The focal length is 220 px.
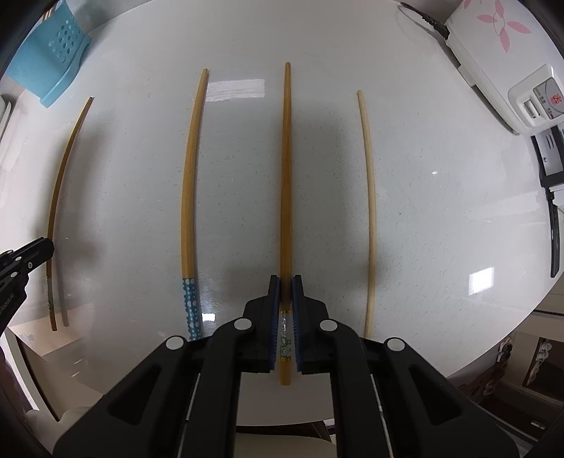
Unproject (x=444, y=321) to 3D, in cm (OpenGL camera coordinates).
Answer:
(13.9, -8.1, -14.0)

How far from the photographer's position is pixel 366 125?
5.70 inches

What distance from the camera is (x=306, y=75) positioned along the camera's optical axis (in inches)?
5.71

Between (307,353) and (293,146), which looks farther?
(293,146)

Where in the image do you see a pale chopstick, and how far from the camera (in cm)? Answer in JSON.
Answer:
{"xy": [372, 198], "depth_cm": 14.1}

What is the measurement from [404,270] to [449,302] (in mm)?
66

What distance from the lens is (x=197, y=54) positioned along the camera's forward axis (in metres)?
0.14

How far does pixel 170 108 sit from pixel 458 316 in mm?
307

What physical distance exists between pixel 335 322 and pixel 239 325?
0.04 m

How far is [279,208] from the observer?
0.14 metres

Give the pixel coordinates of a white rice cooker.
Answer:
(494, 53)

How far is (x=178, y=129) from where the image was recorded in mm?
133

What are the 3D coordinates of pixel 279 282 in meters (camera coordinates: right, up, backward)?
(-0.004, -0.030, -0.123)

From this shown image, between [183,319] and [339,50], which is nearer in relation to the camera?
[183,319]

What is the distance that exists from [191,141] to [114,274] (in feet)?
0.38

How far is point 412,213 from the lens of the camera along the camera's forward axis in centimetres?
14.3

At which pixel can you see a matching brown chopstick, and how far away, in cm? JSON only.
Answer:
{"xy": [286, 169], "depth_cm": 13.7}

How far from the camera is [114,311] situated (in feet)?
0.39

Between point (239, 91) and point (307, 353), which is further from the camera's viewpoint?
point (239, 91)

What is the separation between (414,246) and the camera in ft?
0.46
